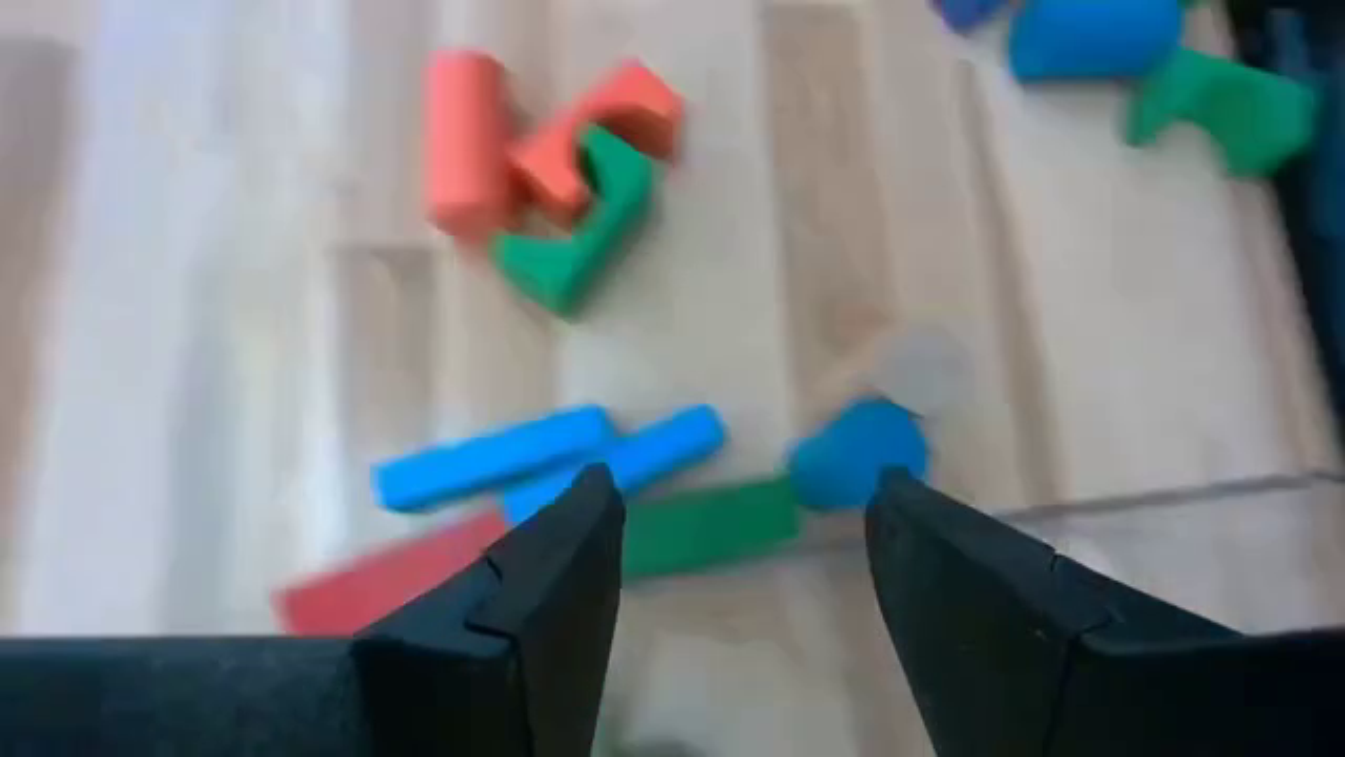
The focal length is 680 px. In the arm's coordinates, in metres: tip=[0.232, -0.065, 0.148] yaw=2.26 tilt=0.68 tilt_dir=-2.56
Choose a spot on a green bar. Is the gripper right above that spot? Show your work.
Green bar: at (705, 524)
Where the gripper would land: (678, 563)
Error right in the picture: about 0.008 m
Error up in the picture: about 0.013 m
Picture right, in the arm's axes = (cos(yaw), sin(yaw)) = (cos(2.26), sin(2.26)) = (-0.636, 0.772)
Picture up, in the arm's axes = (-sin(yaw), cos(yaw)) = (-0.772, -0.636)
Move = error right * picture right + error up * picture up = 0.008 * (-0.636, 0.772) + 0.013 * (-0.772, -0.636) = (-0.015, -0.002) m
Goal = tip + move = (0.232, -0.065) + (-0.015, -0.002) = (0.217, -0.067) m
Length of the move = sqrt((-0.015)^2 + (-0.002)^2) = 0.015 m
Lined up (within 0.02 m)? 0.015 < 0.02, so yes
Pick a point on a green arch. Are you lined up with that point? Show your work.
Green arch: at (576, 240)
Where the gripper would land: (678, 563)
Error right in the picture: about -0.038 m
Error up in the picture: about 0.105 m
Picture right, in the arm's axes = (cos(yaw), sin(yaw)) = (cos(2.26), sin(2.26)) = (-0.636, 0.772)
Picture up, in the arm's axes = (-sin(yaw), cos(yaw)) = (-0.772, -0.636)
Move = error right * picture right + error up * picture up = -0.038 * (-0.636, 0.772) + 0.105 * (-0.772, -0.636) = (-0.057, -0.096) m
Goal = tip + move = (0.232, -0.065) + (-0.057, -0.096) = (0.175, -0.161) m
Length of the move = sqrt((-0.057)^2 + (-0.096)^2) = 0.112 m
Lined up (within 0.02 m)? 0.112 >= 0.02, so no
